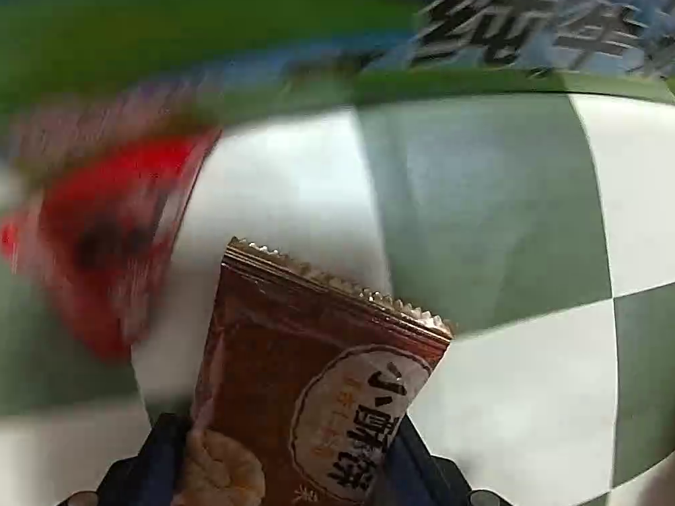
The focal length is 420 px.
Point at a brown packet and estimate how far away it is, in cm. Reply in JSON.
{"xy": [313, 370], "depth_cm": 9.2}
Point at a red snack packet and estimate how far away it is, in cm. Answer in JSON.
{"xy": [115, 266], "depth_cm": 9.8}
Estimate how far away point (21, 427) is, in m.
0.107
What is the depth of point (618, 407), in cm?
10.0
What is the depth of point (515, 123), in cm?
10.0
